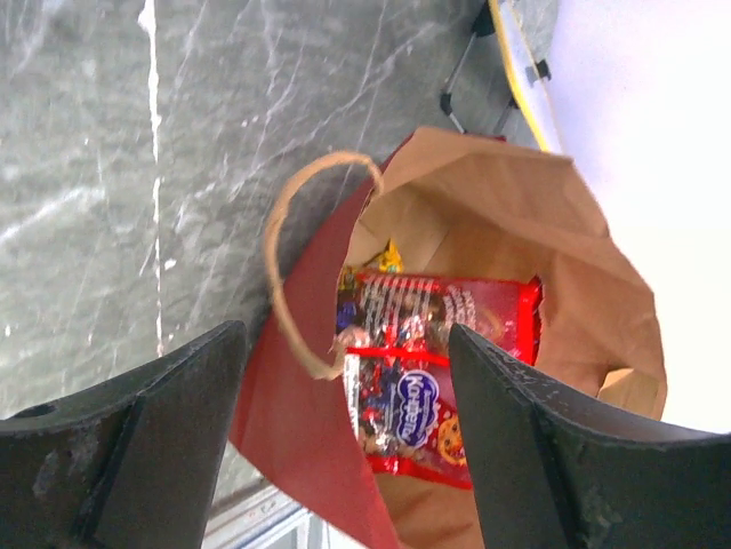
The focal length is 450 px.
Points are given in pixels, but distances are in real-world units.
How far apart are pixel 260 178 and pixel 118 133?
0.373 ft

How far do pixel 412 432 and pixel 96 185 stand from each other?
287mm

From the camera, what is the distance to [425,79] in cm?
48.6

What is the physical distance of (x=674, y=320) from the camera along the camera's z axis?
2.171 ft

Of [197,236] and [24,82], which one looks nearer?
[24,82]

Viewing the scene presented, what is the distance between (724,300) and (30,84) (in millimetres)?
795

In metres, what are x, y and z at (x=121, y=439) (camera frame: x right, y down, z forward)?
(-0.042, 0.028, 0.076)

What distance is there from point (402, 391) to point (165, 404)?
283 millimetres

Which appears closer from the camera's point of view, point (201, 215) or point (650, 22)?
point (201, 215)

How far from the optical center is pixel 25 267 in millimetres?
268

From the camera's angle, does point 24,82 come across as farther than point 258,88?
No

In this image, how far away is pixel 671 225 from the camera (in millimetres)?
645

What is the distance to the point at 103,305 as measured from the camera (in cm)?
30.8

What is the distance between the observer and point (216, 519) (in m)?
0.452

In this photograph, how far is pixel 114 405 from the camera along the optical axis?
0.079 m

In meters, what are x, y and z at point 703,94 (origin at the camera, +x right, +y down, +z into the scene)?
(0.459, -0.248, 0.600)

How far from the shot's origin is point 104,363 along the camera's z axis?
32.1cm
